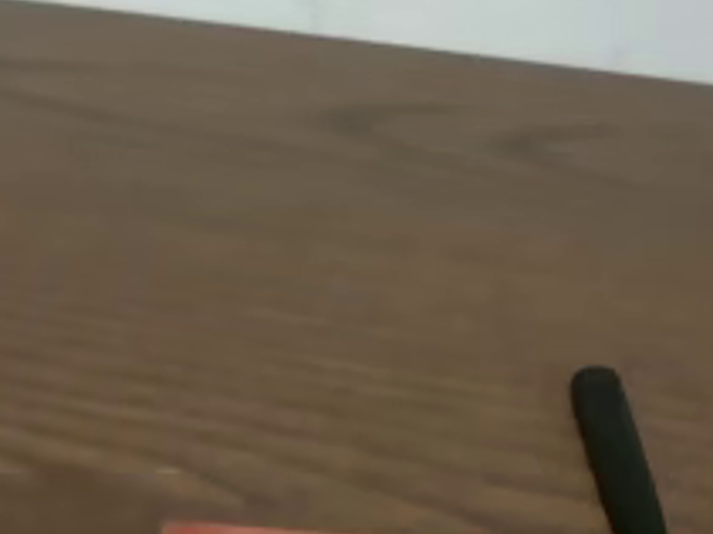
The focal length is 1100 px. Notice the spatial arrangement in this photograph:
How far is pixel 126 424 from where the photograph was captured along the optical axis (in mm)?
351

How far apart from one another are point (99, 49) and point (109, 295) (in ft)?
0.71

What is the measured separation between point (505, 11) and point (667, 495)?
12.92 inches

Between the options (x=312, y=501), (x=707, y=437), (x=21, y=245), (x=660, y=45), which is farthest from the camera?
(x=660, y=45)

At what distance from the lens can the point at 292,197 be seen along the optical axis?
0.47m

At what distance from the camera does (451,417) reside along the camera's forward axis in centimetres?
36.6

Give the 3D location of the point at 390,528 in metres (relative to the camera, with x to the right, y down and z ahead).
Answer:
(0.010, 0.076, 0.324)

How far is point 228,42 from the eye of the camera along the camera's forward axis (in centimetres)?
59.5

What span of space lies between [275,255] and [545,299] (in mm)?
107

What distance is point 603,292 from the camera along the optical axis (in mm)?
434

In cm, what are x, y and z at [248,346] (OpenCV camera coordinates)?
(-3.8, 2.7, 38.8)

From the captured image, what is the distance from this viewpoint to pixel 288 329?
1.302ft

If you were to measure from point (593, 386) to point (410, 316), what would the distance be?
73mm

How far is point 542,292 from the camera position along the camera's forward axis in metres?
0.43

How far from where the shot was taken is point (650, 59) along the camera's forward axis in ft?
1.97

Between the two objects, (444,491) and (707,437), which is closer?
(444,491)

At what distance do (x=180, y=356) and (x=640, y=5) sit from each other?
34.2 centimetres

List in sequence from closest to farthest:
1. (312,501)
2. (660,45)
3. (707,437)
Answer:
(312,501) → (707,437) → (660,45)

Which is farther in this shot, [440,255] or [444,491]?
[440,255]

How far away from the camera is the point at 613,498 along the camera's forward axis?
0.34 meters

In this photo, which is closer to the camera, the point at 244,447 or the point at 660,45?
the point at 244,447

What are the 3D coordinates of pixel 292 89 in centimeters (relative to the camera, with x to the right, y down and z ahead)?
(-3.2, -9.0, 55.5)

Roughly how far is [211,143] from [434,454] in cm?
21.4
